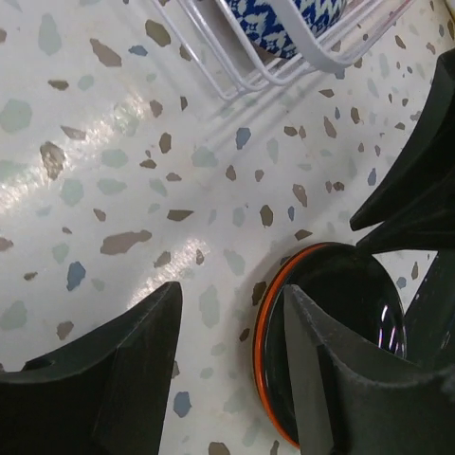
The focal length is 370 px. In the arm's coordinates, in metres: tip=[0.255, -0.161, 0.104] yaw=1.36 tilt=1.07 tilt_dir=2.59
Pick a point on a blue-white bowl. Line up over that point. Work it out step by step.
Blue-white bowl: at (258, 19)
Spot straight below the gripper: (157, 286)
Error right in the image ≈ 0.048 m
Error up in the image ≈ 0.175 m
Image right, in the arm's axes = (cos(yaw), sin(yaw)) = (cos(1.36), sin(1.36)) = (0.209, 0.978)
Image up, in the arm's axes = (-sin(yaw), cos(yaw)) = (-0.978, 0.209)
Move = error right × image right + error up × image up = 0.048 × (0.209, 0.978) + 0.175 × (-0.978, 0.209) = (-0.161, 0.084) m
Goal = tip + move = (0.255, -0.161) + (-0.161, 0.084) = (0.094, -0.077) m
Distance to move = √((-0.161)² + 0.084²) = 0.182 m
Already lined up (within 0.02 m)? 0.182 ≥ 0.02, so no
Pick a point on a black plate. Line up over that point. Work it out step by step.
Black plate: at (342, 279)
Spot straight below the gripper: (157, 286)
Error right in the image ≈ 0.145 m
Error up in the image ≈ 0.004 m
Image right, in the arm's axes = (cos(yaw), sin(yaw)) = (cos(1.36), sin(1.36)) = (0.209, 0.978)
Image up, in the arm's axes = (-sin(yaw), cos(yaw)) = (-0.978, 0.209)
Move = error right × image right + error up × image up = 0.145 × (0.209, 0.978) + 0.004 × (-0.978, 0.209) = (0.026, 0.143) m
Goal = tip + move = (0.255, -0.161) + (0.026, 0.143) = (0.281, -0.018) m
Distance to move = √(0.026² + 0.143²) = 0.145 m
Already lined up (within 0.02 m)? 0.145 ≥ 0.02, so no
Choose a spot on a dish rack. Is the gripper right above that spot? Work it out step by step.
Dish rack: at (241, 70)
Spot straight below the gripper: (157, 286)
Error right in the image ≈ 0.058 m
Error up in the image ≈ 0.161 m
Image right, in the arm's axes = (cos(yaw), sin(yaw)) = (cos(1.36), sin(1.36)) = (0.209, 0.978)
Image up, in the arm's axes = (-sin(yaw), cos(yaw)) = (-0.978, 0.209)
Move = error right × image right + error up × image up = 0.058 × (0.209, 0.978) + 0.161 × (-0.978, 0.209) = (-0.145, 0.090) m
Goal = tip + move = (0.255, -0.161) + (-0.145, 0.090) = (0.110, -0.071) m
Distance to move = √((-0.145)² + 0.090²) = 0.171 m
Lined up (within 0.02 m)? 0.171 ≥ 0.02, so no
